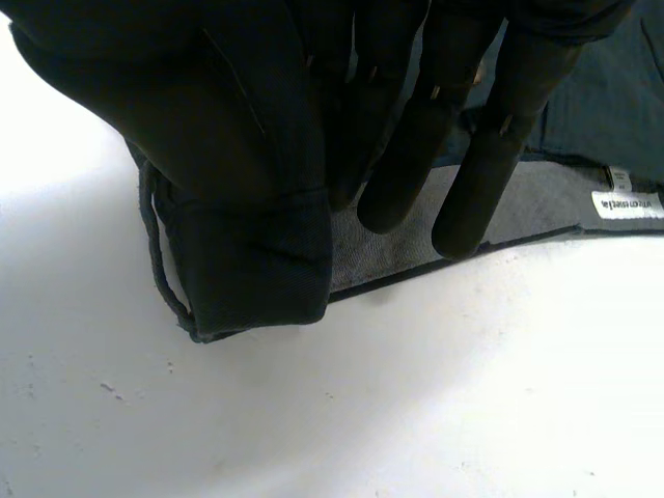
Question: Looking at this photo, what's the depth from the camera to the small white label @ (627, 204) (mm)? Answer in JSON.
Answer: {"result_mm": 250}

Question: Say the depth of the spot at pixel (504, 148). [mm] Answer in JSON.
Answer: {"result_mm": 116}

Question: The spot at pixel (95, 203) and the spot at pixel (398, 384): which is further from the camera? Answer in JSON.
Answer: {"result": "spot at pixel (398, 384)"}

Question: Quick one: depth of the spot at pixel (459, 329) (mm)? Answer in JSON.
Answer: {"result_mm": 168}

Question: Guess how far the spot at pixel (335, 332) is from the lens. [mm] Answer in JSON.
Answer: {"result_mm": 144}

